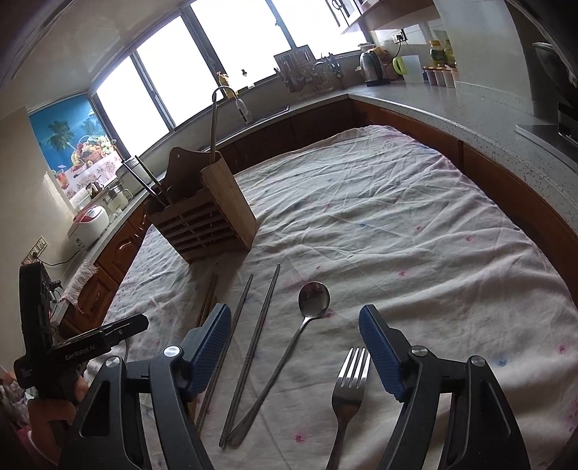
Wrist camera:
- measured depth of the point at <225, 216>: 0.294 m
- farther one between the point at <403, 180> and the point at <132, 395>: the point at <403, 180>
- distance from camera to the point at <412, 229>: 0.233 m
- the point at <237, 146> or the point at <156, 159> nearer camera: the point at <237, 146>
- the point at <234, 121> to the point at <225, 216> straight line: 1.626 m
